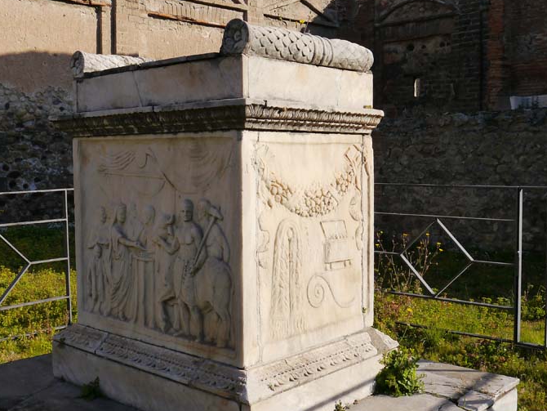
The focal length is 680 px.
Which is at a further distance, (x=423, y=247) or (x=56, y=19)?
(x=56, y=19)

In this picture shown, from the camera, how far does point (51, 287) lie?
271 inches

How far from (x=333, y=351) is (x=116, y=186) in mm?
1387

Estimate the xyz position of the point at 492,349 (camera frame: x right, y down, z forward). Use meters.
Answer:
(1.57, 1.03, 4.98)

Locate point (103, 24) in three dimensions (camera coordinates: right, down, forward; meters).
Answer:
(-3.17, -3.36, 12.64)

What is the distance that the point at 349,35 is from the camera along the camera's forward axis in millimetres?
16908

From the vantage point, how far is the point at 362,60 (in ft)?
11.3

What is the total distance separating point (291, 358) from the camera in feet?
10.4

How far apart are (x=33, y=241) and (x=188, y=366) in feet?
24.0

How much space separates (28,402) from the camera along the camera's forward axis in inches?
136

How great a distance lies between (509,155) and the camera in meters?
9.52

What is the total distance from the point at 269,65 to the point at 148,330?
1.43m

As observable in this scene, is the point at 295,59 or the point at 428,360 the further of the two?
the point at 428,360

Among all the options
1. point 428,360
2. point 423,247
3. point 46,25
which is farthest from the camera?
point 46,25

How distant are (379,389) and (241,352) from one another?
103cm

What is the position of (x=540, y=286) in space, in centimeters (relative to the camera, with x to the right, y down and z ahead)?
(270, 82, 704)

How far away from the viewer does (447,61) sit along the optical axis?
1523cm

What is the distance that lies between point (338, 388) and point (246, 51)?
5.52 ft

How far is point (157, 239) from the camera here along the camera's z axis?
10.8ft

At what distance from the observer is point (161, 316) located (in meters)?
3.30

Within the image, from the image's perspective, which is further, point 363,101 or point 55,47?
point 55,47

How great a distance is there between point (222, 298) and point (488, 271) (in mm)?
5847

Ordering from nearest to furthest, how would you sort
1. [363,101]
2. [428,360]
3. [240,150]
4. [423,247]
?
[240,150] < [363,101] < [428,360] < [423,247]
